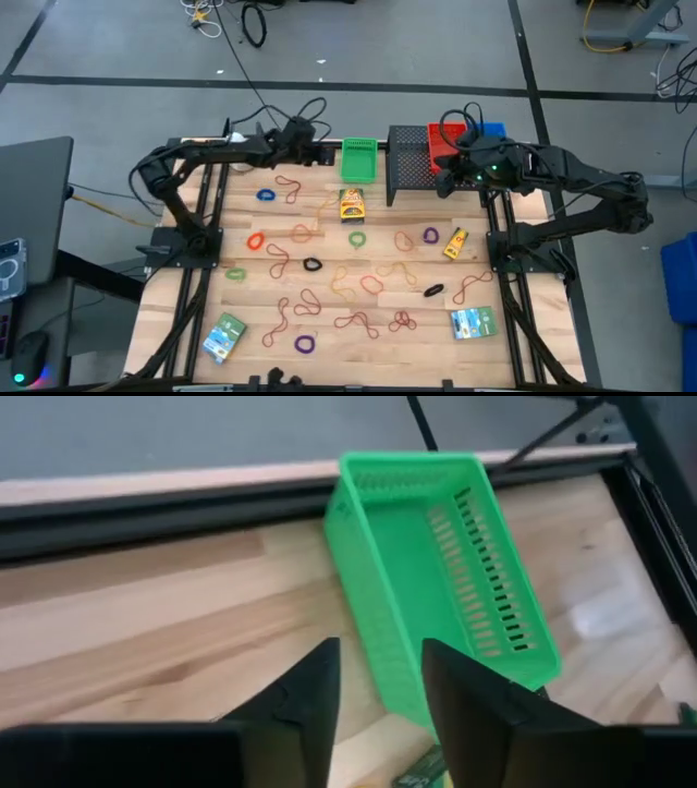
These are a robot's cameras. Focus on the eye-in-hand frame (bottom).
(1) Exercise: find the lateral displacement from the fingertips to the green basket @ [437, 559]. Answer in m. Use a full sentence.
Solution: Seen from the wrist camera, the green basket @ [437, 559] is offset from the fingertips by 0.054m right.
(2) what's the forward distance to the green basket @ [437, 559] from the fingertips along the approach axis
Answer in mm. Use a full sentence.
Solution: Moving straight along its axis, the tool tip reaches the level of the green basket @ [437, 559] after 164mm.
